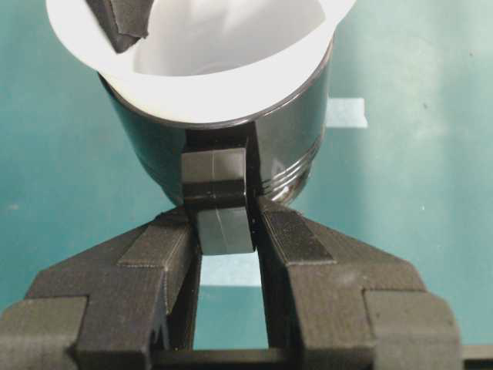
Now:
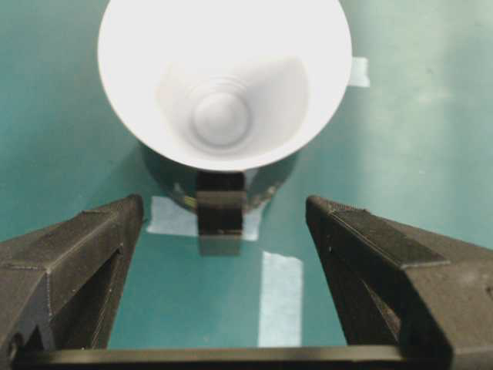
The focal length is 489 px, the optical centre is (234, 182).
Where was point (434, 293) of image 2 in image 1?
on the gripper
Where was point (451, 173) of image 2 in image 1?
[449, 206]
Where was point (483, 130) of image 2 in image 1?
[479, 161]
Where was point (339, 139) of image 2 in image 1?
[341, 179]
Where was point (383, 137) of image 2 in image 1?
[382, 175]
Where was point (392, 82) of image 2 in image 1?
[389, 119]
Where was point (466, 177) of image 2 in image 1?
[463, 209]
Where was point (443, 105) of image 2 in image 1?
[439, 139]
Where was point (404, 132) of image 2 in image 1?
[402, 168]
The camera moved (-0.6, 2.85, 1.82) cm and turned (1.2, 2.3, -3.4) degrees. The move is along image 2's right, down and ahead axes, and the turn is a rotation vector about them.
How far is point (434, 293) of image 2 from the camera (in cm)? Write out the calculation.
In image 1: it moves with the camera, so can't triangulate
Estimated depth ≈ 7.8 cm
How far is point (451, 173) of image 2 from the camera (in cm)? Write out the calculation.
In image 1: (449, 206)
Lens distortion: small
Without the rotation = (449, 206) rotated by (-1.2, -2.3, 3.4) degrees = (424, 228)
Shift in y = 228 - 173 = 55 px
Pixels from centre = 228 - 182 = 46 px
Depth = (focal length · move down - pixels from centre · move ahead) / shift = (489 · 2.85 - 46 · 1.82) / 55 = (1393.65 - 83.72) / 55 = 1309.93 / 55 = 23.8 cm
